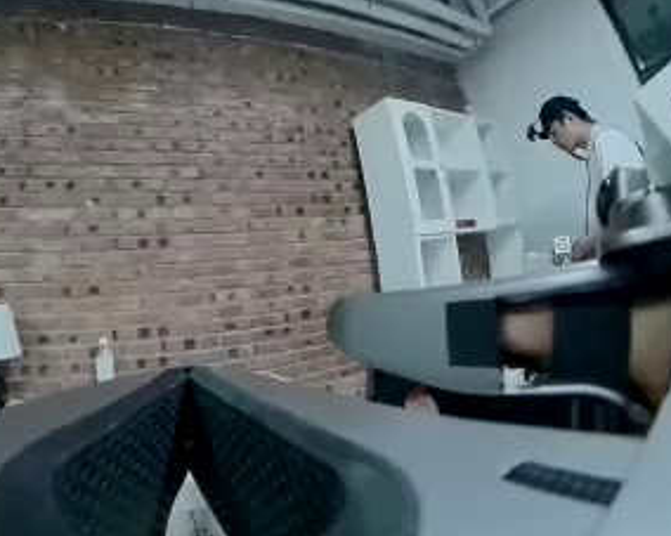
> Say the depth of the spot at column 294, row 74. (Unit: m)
Around 1.73 m
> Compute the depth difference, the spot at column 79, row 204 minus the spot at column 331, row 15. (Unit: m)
Around -0.68 m
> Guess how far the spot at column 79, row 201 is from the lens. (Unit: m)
Around 1.07 m
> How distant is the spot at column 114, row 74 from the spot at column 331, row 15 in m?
Around 1.27 m
